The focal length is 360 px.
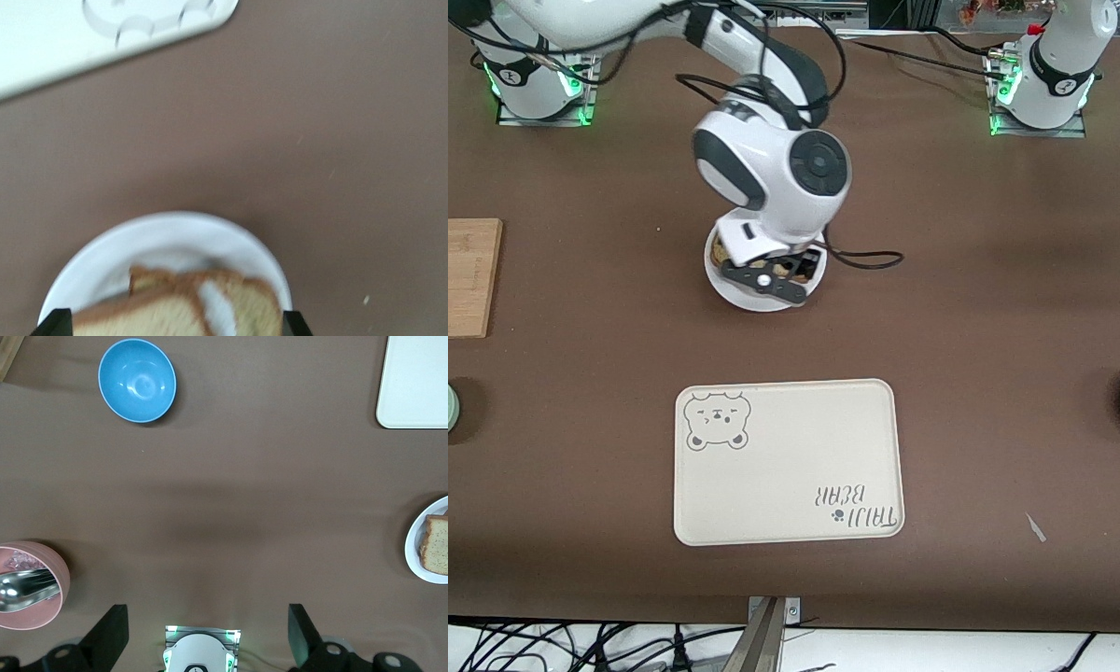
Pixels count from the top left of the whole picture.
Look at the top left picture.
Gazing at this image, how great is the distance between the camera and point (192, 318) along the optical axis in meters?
0.27

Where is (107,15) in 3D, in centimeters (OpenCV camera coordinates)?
(-9.5, -12.3, 29.0)

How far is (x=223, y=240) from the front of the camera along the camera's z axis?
1.025 feet

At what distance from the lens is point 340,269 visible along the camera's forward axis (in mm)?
382

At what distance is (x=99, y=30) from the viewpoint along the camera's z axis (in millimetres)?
290

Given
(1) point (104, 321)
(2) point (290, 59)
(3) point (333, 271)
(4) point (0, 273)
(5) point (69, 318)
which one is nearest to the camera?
(5) point (69, 318)

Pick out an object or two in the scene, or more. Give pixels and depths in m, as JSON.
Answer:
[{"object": "plate", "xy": [174, 230], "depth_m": 0.301}]

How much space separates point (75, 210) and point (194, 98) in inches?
5.63

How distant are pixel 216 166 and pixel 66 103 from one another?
0.14 metres

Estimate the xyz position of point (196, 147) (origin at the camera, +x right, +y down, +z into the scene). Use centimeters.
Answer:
(-2.5, -1.9, 32.6)

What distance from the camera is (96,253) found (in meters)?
0.28

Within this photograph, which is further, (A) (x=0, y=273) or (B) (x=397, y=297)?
(B) (x=397, y=297)

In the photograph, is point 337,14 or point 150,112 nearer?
point 150,112

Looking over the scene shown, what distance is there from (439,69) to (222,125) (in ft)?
0.80

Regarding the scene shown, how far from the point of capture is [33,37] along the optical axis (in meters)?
0.28

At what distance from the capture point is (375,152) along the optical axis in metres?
0.38

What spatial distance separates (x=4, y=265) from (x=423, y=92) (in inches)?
17.17

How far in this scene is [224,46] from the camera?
0.33m
